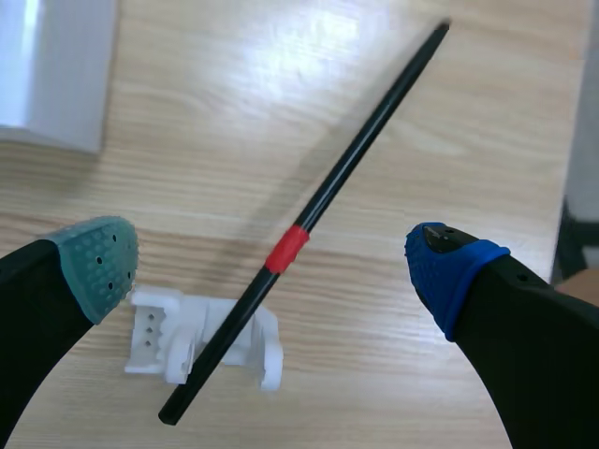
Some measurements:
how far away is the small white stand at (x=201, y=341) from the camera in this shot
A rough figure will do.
Approximately 21 cm
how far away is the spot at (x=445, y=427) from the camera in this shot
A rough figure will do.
Approximately 27 cm
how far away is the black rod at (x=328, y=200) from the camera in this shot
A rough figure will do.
Approximately 22 cm
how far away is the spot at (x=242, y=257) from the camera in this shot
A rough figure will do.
Approximately 24 cm
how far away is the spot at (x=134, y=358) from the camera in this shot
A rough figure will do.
Approximately 21 cm
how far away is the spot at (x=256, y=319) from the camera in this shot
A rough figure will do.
Approximately 22 cm
